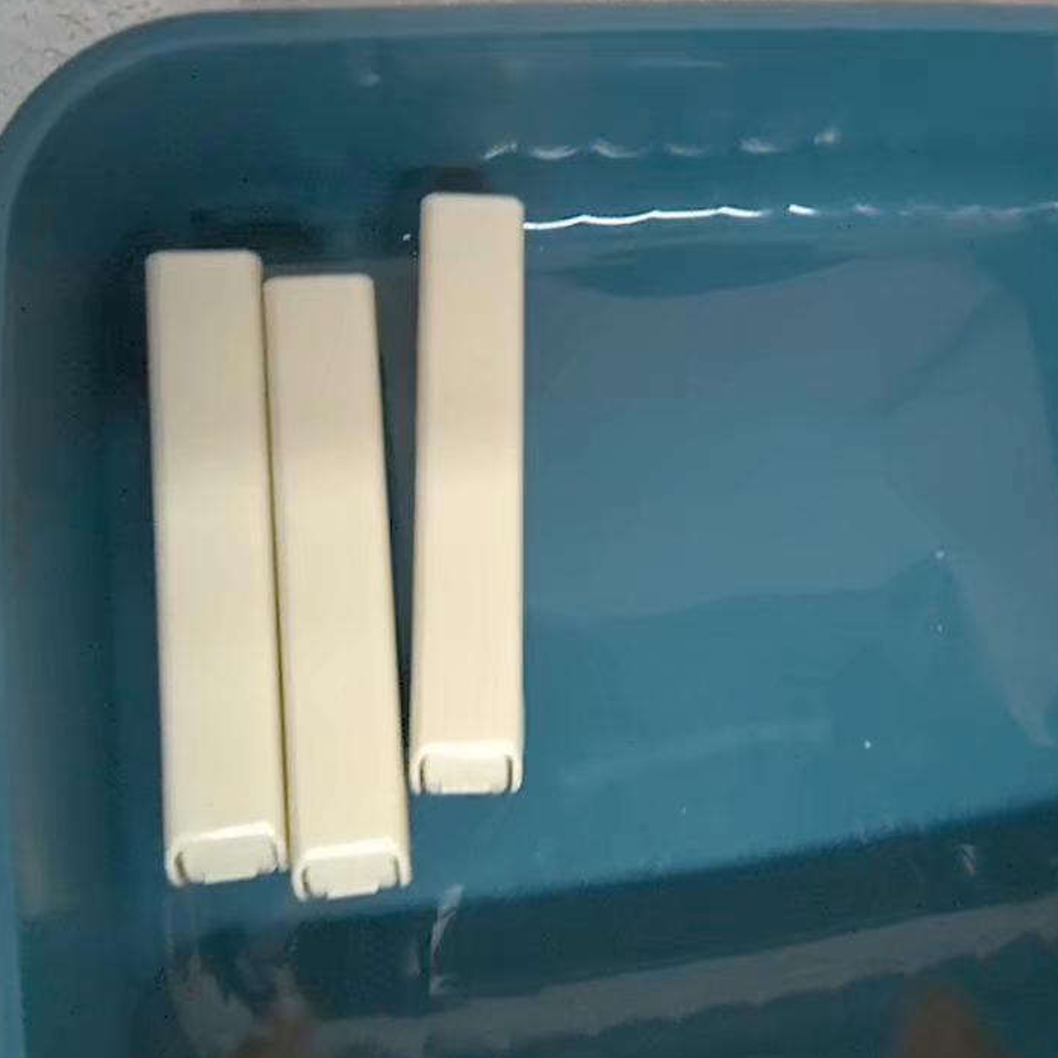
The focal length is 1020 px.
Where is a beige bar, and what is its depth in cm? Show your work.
Pixel: (320, 311)
Edges: (277, 589), (391, 582)
Span in pixels = √((391 - 277)² + (589 - 582)²) = 114 px
Physical span ≈ 2.6 cm
Distance = focal length × physical span / span in pixels = 1020 × 2.6 / 114 = 23.3 cm
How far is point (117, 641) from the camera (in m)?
0.244
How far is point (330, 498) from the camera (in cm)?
24.1
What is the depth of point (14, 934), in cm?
18.6
